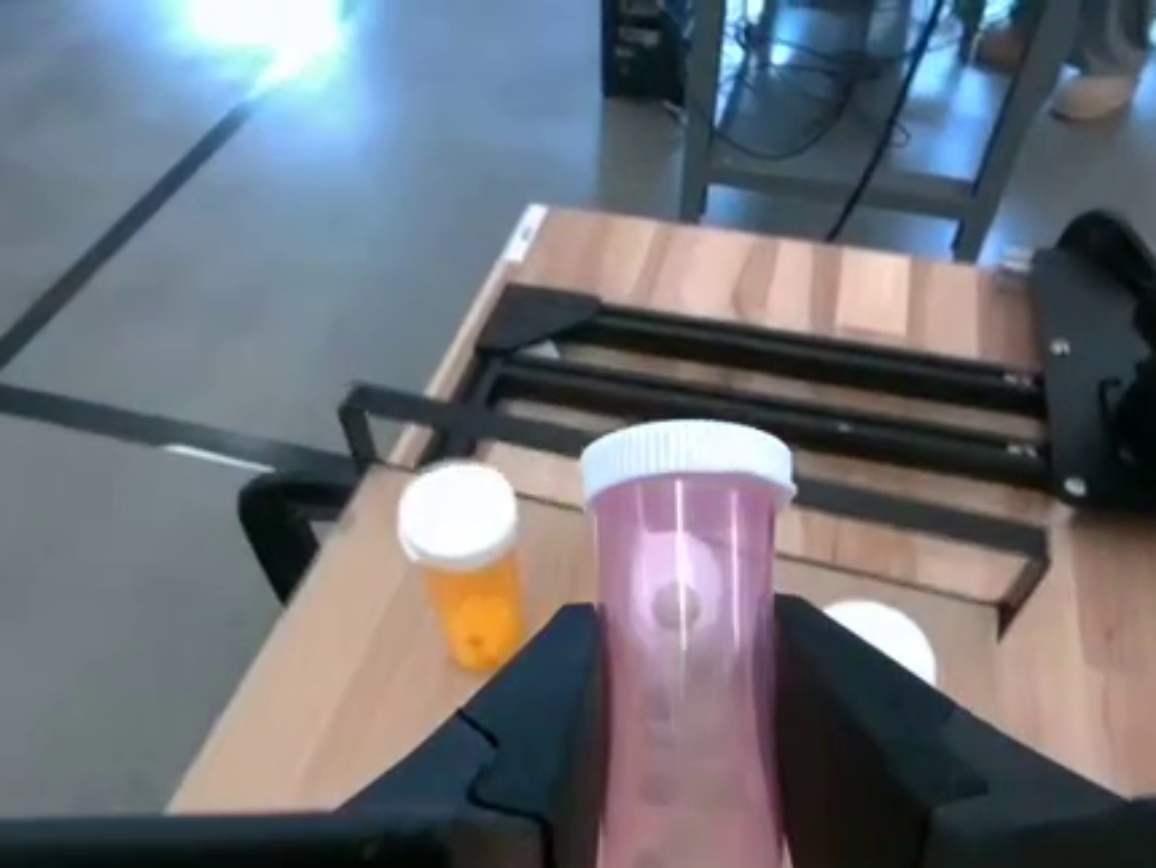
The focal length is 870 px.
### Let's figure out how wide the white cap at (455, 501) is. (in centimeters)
2.5 cm.

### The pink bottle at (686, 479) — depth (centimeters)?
9.8 cm.

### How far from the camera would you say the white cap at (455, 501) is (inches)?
7.6 in.

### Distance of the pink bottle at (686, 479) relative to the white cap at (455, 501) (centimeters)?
10.4 cm.

